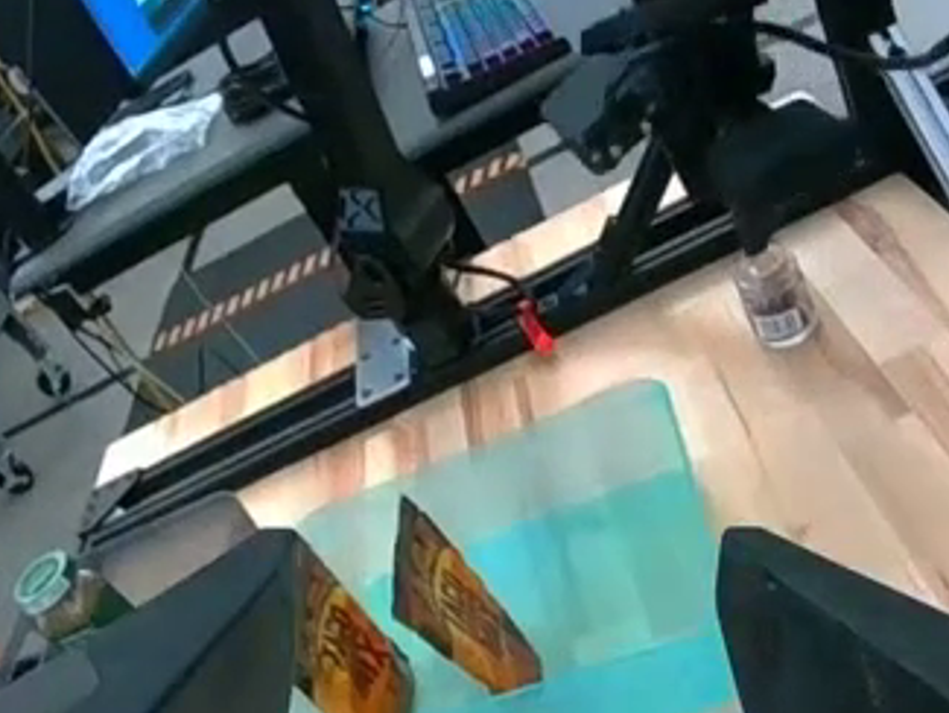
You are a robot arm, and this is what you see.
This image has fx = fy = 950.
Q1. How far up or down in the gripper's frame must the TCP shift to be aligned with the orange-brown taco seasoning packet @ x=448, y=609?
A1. 207 millimeters down

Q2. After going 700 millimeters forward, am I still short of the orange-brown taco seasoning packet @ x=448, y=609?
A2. No

